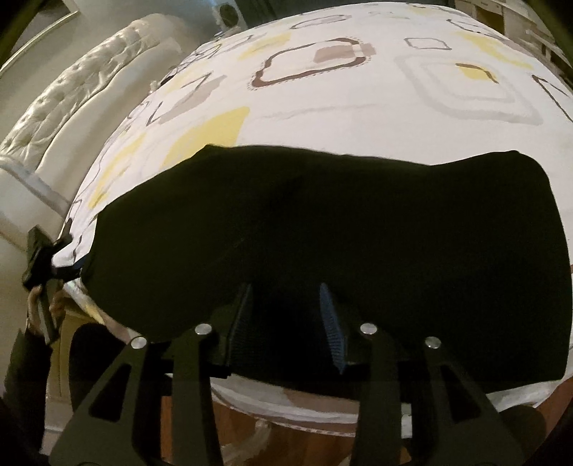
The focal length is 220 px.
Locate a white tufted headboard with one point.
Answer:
(72, 93)

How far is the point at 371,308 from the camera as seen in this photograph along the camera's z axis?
0.126 metres

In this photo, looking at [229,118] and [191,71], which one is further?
[191,71]

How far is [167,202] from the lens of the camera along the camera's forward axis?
0.806 feet

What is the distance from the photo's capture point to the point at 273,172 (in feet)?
0.650

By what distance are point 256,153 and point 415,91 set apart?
235 millimetres

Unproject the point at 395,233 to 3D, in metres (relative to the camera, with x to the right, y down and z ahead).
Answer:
(0.075, 0.001, 0.139)

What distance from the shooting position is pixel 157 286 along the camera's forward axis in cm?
19.2

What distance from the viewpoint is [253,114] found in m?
0.309

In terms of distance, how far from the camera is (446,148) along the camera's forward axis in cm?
16.8

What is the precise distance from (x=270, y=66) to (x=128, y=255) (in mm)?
481

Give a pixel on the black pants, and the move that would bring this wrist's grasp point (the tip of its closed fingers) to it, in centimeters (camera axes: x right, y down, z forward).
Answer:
(358,222), offset (5.1, -4.3, 2.3)

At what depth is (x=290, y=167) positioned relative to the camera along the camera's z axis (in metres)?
0.193

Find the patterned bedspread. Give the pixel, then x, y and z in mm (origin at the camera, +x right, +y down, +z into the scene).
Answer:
(340, 108), at (70, -159, 245)

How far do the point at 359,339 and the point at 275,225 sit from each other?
0.118 metres

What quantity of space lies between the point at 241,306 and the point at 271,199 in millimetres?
107

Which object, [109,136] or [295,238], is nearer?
[295,238]

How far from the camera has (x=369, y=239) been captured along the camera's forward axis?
0.145 m

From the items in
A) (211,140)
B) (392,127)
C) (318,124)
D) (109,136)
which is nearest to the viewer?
(392,127)

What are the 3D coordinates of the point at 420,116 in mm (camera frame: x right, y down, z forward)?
(157, -134, 196)
